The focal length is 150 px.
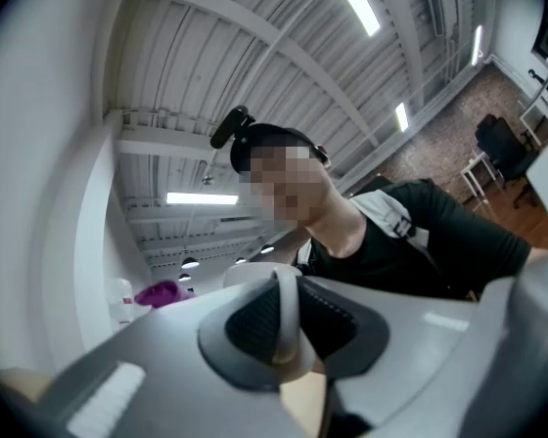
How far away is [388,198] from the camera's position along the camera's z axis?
224 mm

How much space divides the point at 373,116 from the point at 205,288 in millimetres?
7420

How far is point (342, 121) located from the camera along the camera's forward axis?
238.8 cm

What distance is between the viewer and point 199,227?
13.397ft

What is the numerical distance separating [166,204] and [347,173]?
4.707 metres

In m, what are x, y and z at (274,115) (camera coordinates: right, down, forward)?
(-0.004, -1.536, 1.888)

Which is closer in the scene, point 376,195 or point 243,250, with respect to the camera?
point 376,195

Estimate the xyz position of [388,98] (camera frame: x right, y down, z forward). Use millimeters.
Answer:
(2388, -2465, 1950)

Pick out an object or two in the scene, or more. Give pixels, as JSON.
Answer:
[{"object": "handle", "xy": [286, 321]}]

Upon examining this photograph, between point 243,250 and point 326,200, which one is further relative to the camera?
point 243,250

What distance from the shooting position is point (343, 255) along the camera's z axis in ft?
0.888

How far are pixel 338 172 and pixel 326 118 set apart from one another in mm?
1960

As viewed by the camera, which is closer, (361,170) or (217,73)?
(217,73)

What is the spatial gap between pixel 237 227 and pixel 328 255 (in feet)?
15.107

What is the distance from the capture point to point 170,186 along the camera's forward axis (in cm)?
235.7

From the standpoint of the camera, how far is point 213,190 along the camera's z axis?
117.29 inches

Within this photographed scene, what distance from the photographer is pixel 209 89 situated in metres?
1.242

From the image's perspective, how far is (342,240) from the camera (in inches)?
10.73
